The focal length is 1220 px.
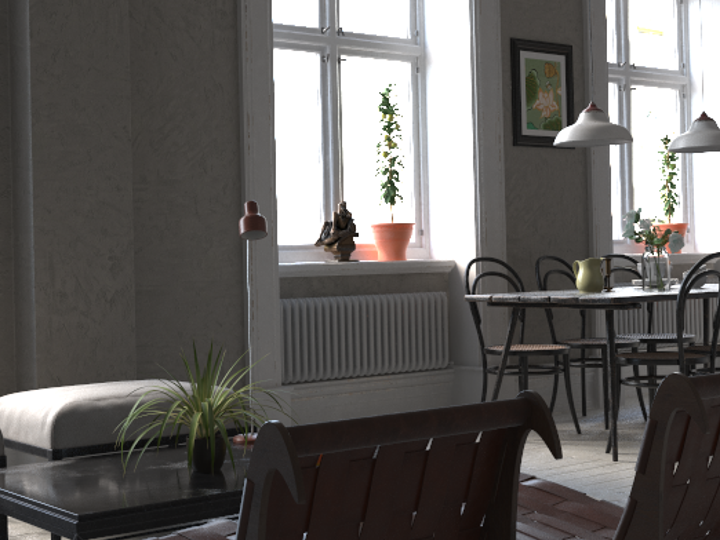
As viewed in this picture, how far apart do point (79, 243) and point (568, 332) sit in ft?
10.9

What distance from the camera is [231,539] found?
8.03 ft

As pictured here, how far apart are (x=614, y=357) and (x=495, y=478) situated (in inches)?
148

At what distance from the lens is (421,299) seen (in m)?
6.72

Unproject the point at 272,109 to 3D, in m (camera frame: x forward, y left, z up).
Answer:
(5.88, 0.42, 0.78)

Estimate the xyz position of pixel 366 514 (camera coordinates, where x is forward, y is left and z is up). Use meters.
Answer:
(1.80, -0.01, -0.36)

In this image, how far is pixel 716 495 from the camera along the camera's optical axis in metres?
2.42

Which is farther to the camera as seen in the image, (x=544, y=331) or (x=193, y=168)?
(x=544, y=331)

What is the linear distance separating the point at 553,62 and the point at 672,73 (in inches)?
68.3

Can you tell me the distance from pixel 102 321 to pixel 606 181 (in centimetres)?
358

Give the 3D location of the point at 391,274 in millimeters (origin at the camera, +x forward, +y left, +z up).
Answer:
(6682, -166, -25)

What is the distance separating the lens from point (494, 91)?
6857 millimetres

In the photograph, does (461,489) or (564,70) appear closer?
(461,489)

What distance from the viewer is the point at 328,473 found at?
1.73 m

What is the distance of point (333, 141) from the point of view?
6.63 metres

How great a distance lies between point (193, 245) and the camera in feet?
18.4

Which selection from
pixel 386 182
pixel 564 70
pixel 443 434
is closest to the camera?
pixel 443 434

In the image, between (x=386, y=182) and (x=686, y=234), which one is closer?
(x=386, y=182)

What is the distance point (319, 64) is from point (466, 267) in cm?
136

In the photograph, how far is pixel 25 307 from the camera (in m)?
4.96

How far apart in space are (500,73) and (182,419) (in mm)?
3656

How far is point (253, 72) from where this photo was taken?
580cm

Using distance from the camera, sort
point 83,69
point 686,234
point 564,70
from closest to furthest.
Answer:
point 83,69 → point 564,70 → point 686,234
